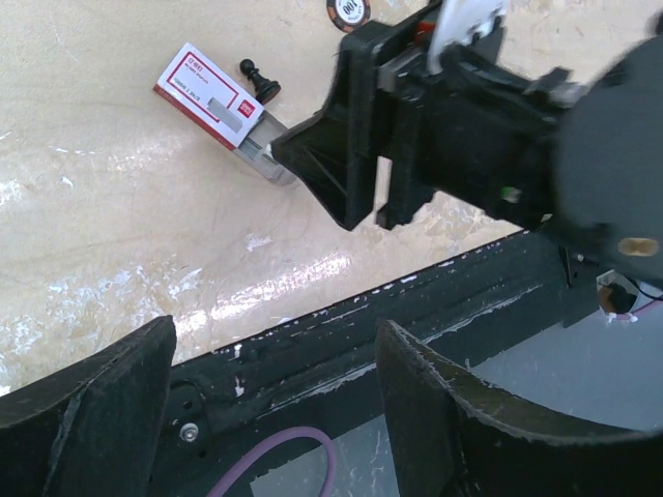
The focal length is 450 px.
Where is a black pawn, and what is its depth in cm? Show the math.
Pixel: (265, 87)
Edges: (240, 63), (273, 97)
Size in the image = √((273 − 240)² + (97 − 63)²) = 47 px
True size ≈ 3.5 cm
Distance = focal length × true size / size in the image = 450 × 3.5 / 47 = 33.5 cm
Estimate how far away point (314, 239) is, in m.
0.363
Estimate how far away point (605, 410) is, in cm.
54.0
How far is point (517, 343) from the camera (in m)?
0.463
